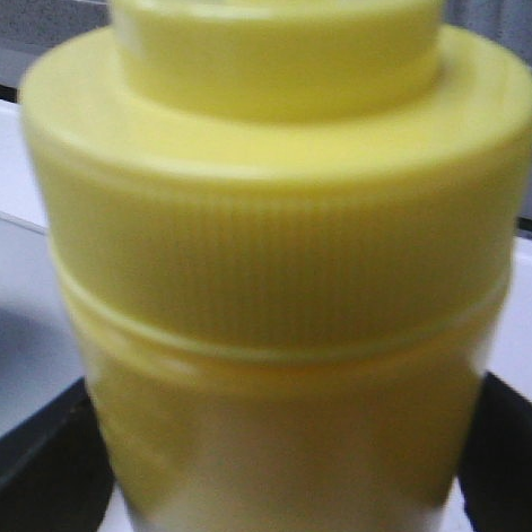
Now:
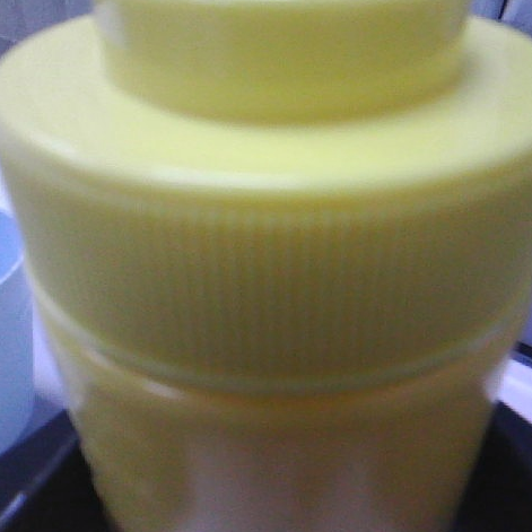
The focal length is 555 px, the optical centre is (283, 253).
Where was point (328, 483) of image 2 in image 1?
moved
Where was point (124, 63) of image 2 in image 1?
moved
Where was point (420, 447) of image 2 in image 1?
on the gripper
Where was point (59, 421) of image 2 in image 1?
on the gripper
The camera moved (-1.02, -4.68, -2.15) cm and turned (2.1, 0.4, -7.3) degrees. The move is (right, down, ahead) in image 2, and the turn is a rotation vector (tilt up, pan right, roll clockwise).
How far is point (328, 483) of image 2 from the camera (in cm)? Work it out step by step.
In image 1: it moved, so can't triangulate
Estimated depth ≈ 6.2 cm
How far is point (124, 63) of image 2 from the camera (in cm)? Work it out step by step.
In image 1: it moved, so can't triangulate
Estimated depth ≈ 6.2 cm
